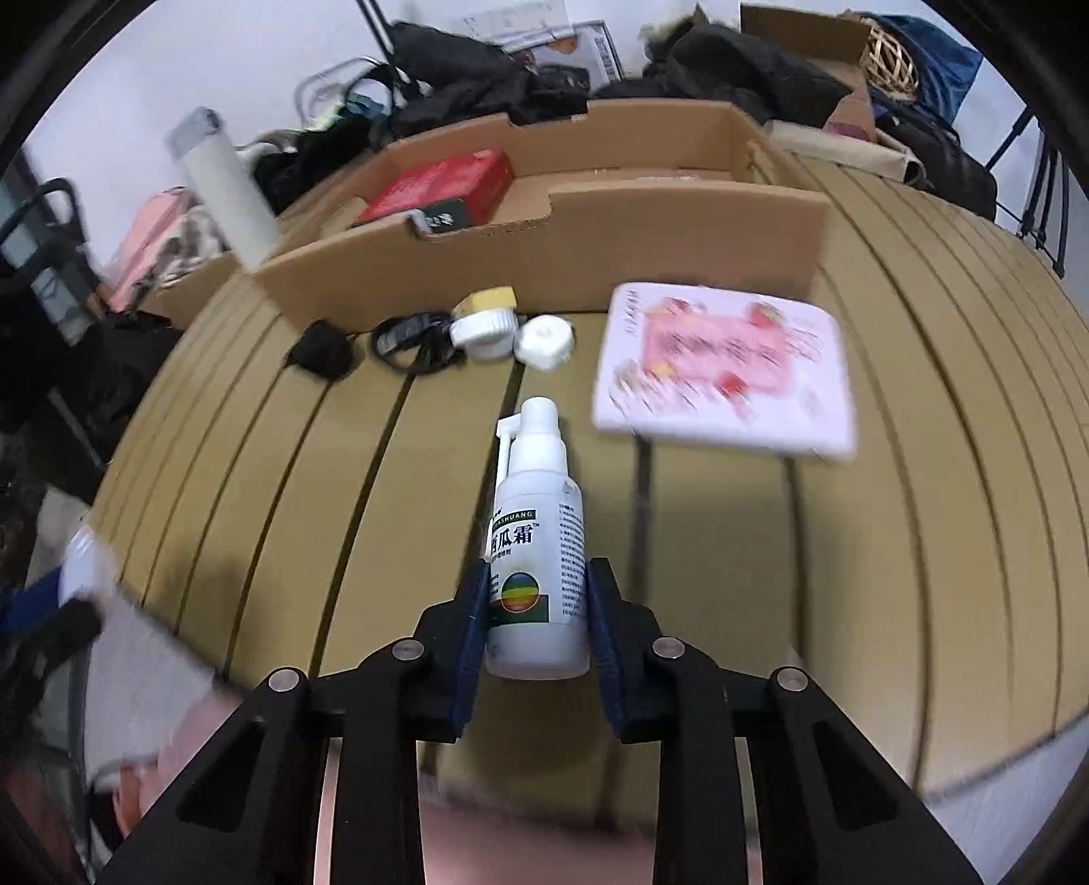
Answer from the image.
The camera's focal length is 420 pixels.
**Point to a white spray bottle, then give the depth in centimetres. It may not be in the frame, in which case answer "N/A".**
column 537, row 537, 10.5 centimeters

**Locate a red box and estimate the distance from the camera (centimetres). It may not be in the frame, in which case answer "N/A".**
column 443, row 186, 25.3 centimeters

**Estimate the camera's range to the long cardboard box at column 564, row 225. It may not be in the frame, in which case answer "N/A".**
16.1 centimeters.

